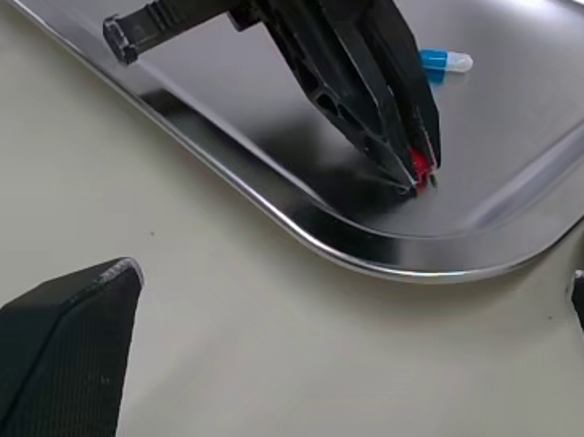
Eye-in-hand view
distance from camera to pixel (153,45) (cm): 19.1
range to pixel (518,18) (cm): 26.2
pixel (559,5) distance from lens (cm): 26.7
